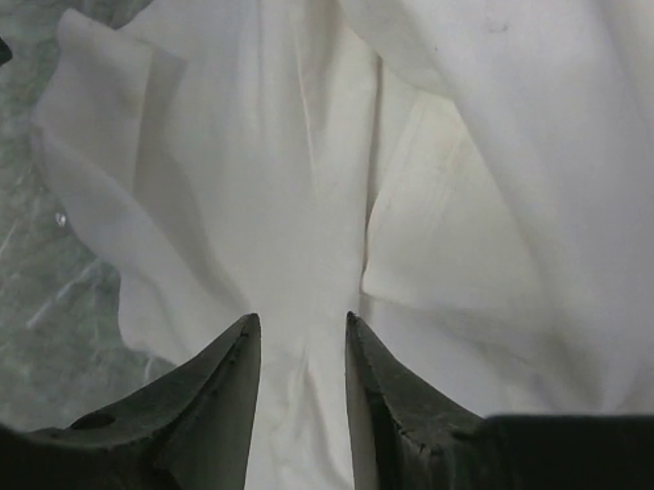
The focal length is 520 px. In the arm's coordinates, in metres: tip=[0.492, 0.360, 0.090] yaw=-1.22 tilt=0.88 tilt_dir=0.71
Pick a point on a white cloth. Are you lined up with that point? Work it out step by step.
White cloth: at (462, 71)
Spot straight below the gripper: (364, 302)
Gap right in the picture ≈ 0.041 m
Gap up in the picture ≈ 0.072 m
Picture right, in the arm's axes = (cos(yaw), sin(yaw)) = (cos(-1.22), sin(-1.22)) = (0.344, -0.939)
Picture up, in the arm's axes = (-sin(yaw), cos(yaw)) = (0.939, 0.344)
Move = gap right * picture right + gap up * picture up = 0.041 * (0.344, -0.939) + 0.072 * (0.939, 0.344) = (0.082, -0.014) m
New position = tip + move = (0.492, 0.360) + (0.082, -0.014) = (0.574, 0.346) m
Length of the move = sqrt(0.082^2 + (-0.014)^2) = 0.083 m
Lined up (within 0.02 m)? 0.083 >= 0.02, so no
